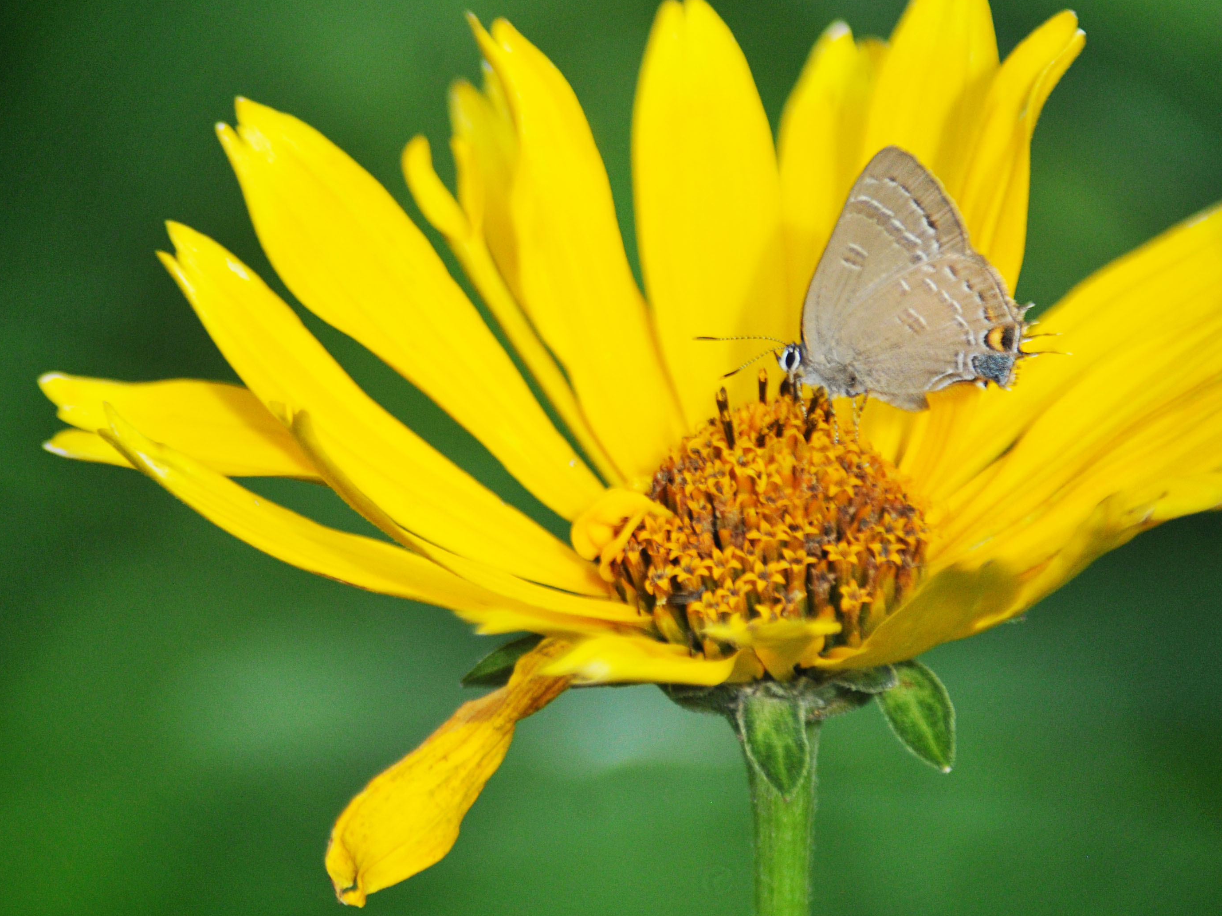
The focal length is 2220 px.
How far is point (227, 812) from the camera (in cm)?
17.4
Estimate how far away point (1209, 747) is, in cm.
17.1
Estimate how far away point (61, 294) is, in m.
0.185
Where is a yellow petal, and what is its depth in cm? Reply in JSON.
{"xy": [339, 546], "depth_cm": 13.1}
